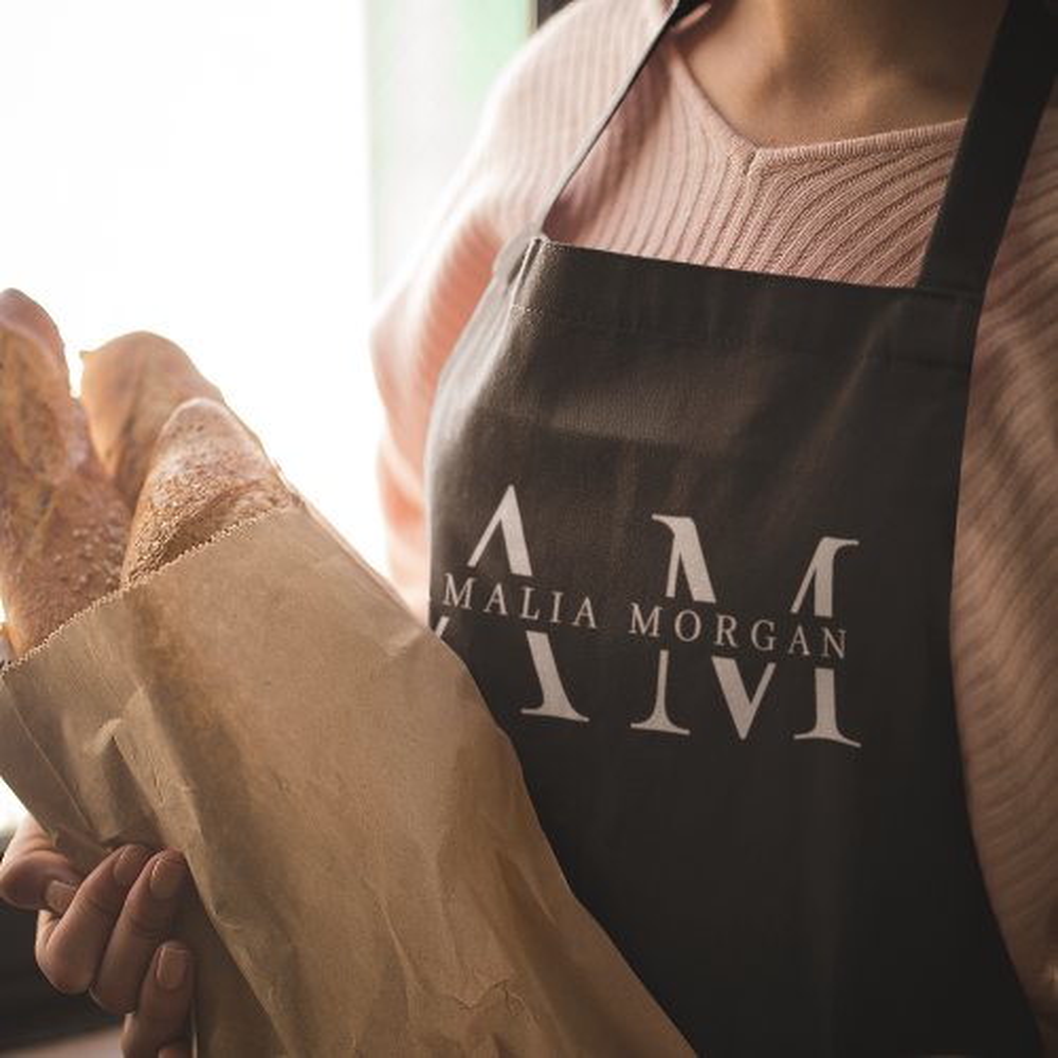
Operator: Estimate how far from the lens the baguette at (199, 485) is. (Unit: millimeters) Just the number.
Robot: 812
